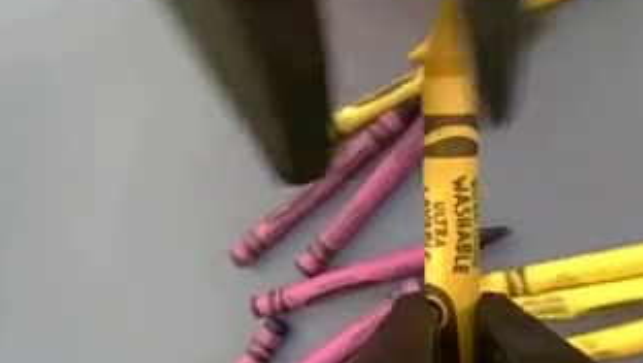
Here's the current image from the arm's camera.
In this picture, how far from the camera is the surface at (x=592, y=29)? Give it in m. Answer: Approx. 0.211 m.
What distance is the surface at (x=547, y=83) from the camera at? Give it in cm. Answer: Approx. 21.3 cm.
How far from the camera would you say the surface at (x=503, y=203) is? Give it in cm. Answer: Approx. 20.8 cm.
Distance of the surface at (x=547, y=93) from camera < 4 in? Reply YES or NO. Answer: NO.
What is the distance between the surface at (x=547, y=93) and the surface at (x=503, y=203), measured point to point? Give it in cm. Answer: Approx. 3.8 cm.
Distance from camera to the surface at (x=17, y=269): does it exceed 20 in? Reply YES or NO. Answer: NO.
